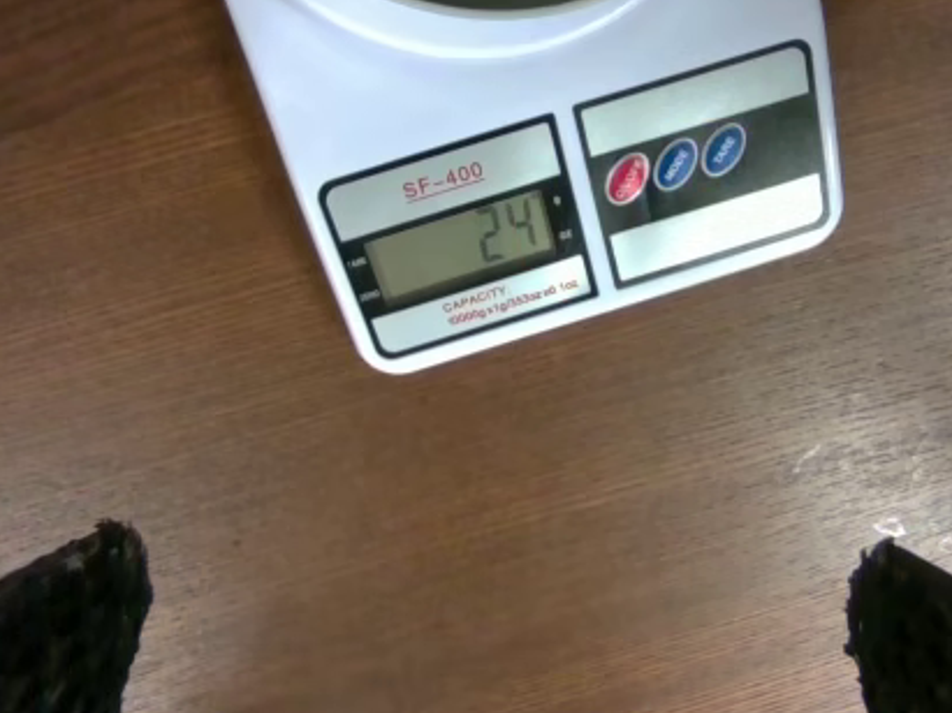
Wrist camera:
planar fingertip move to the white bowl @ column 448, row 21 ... Left 1.6 cm, then up 5.5 cm
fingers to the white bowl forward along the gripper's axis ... 12.7 cm
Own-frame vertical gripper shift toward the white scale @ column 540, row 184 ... Up
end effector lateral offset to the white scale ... Right 0.8 cm
